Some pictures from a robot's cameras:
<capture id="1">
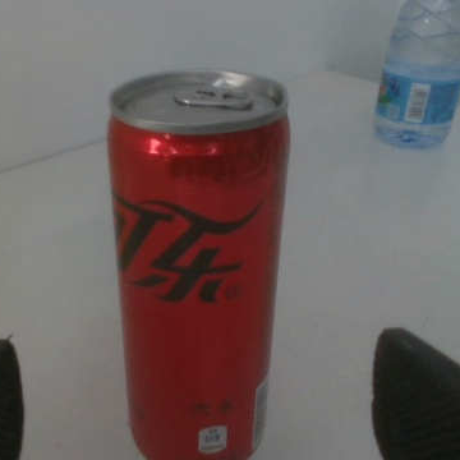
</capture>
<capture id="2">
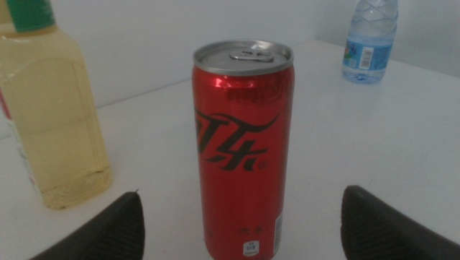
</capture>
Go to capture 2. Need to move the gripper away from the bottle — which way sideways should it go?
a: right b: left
b
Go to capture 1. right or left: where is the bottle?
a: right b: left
a
